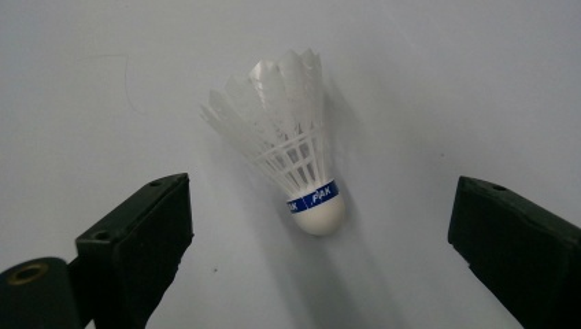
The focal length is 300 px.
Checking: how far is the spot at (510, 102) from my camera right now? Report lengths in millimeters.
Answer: approximately 167 millimetres
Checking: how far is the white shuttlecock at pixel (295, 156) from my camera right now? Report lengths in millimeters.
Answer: approximately 132 millimetres
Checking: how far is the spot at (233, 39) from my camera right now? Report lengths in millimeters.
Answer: approximately 190 millimetres
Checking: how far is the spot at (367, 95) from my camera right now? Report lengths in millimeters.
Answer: approximately 173 millimetres
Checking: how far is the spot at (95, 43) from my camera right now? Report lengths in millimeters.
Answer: approximately 196 millimetres
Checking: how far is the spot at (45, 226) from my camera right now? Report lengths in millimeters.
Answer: approximately 163 millimetres
